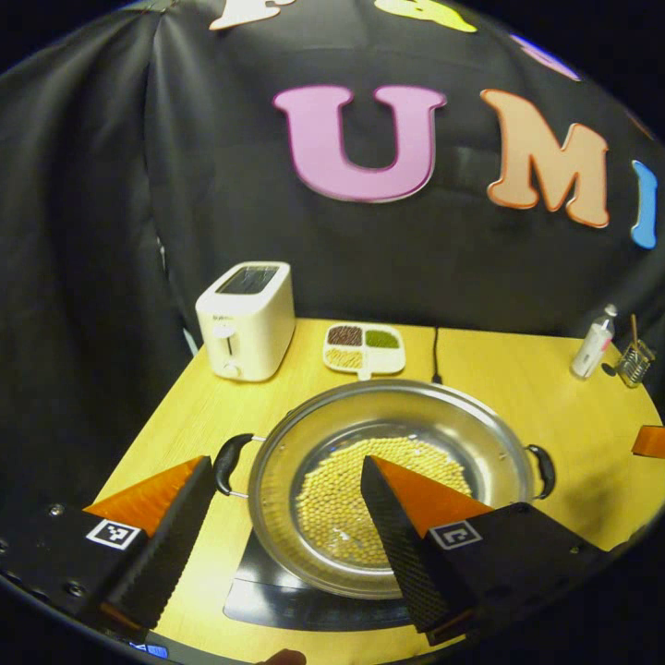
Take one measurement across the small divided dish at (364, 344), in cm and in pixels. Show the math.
Actual span ~ 16.4 cm
Edges: (322, 351), (404, 351)
Apparent span = 404 - 322 = 82 px
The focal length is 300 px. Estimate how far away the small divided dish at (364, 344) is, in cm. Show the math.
Distance = focal length * actual span / apparent span = 300 * 16.4 / 82 = 60.0 cm
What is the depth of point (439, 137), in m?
0.37
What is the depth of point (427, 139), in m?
0.38
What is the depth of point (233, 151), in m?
0.47
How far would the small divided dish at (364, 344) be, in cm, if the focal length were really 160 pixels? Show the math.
Distance = focal length * actual span / apparent span = 160 * 16.4 / 82 = 32.0 cm
